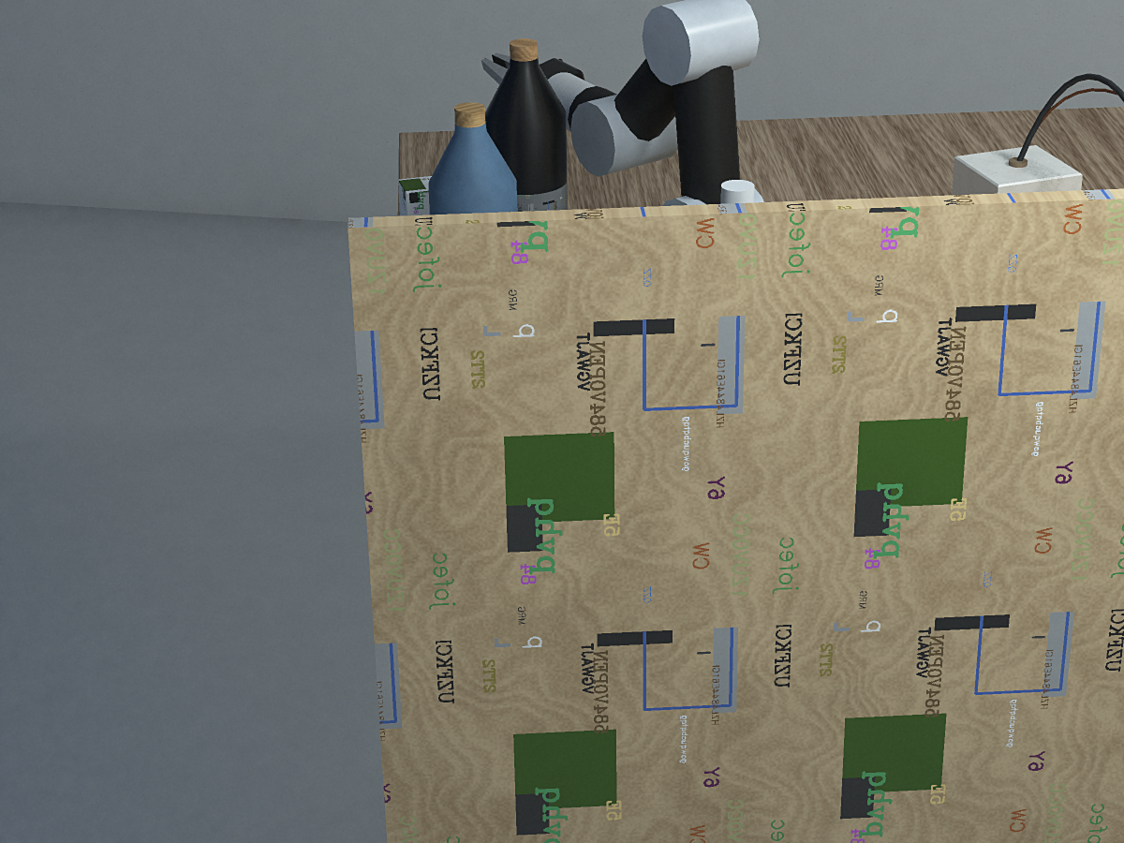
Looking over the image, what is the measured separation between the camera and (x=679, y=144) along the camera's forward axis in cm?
238.7

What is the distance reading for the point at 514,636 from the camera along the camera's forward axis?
180.3 cm

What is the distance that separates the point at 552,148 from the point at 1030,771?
2.881 feet

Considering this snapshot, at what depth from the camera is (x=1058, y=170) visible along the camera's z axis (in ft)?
8.429

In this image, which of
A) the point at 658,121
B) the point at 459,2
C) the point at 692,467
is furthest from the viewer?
the point at 459,2

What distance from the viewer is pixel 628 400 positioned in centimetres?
171.4

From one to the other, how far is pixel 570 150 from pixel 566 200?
554 millimetres

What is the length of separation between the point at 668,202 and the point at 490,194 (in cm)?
28.0

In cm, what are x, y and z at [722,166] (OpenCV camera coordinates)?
(17.1, -27.1, 237.5)

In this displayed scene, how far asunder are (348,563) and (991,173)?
136.9cm

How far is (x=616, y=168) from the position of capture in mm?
2456

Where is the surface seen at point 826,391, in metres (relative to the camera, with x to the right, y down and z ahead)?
(0.204, -0.023, 1.721)

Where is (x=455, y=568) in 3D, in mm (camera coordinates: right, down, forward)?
(-84, 116, 1772)

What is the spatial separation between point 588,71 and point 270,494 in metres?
1.304

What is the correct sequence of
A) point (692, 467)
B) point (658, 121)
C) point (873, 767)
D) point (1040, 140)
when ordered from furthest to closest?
point (1040, 140), point (658, 121), point (873, 767), point (692, 467)

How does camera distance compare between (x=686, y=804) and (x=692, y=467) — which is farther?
(x=686, y=804)

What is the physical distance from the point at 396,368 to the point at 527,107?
755mm

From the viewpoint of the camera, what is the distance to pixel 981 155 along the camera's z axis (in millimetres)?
2615

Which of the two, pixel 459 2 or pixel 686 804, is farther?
pixel 459 2

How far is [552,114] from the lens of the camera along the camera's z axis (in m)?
2.391

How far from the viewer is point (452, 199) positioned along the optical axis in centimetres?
219.7

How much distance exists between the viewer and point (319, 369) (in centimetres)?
416.9
